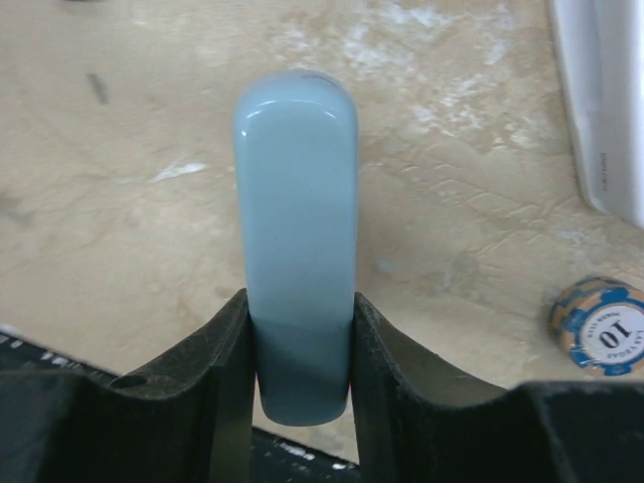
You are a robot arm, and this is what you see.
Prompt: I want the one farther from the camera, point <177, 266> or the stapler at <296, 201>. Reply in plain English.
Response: Of point <177, 266> and the stapler at <296, 201>, the more distant from the viewpoint is point <177, 266>.

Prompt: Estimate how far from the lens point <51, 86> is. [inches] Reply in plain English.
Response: Seen from the camera, point <51, 86> lies at a depth of 7.5 inches.

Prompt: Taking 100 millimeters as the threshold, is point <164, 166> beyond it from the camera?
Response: yes

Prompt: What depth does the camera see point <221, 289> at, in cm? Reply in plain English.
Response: Point <221, 289> sits 21.1 centimeters from the camera.

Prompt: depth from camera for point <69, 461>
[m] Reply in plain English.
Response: Measured from the camera, point <69, 461> is 0.036 meters away.

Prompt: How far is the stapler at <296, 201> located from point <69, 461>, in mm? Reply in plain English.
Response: The actual distance between the stapler at <296, 201> and point <69, 461> is close to 70 millimeters.

